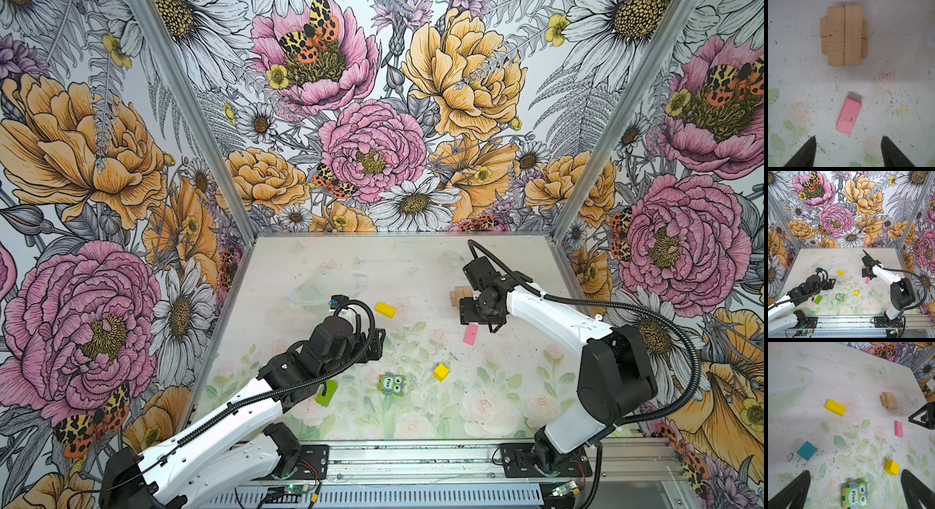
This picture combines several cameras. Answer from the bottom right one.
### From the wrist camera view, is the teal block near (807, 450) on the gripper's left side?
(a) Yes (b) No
(a)

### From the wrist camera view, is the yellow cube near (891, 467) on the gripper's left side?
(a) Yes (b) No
(b)

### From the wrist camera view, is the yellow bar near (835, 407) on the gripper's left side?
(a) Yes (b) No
(a)

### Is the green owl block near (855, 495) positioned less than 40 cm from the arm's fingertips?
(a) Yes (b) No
(a)

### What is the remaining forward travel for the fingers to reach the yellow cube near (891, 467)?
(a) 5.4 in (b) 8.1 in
(a)

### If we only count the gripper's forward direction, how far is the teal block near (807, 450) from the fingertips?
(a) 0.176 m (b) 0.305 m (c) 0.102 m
(c)

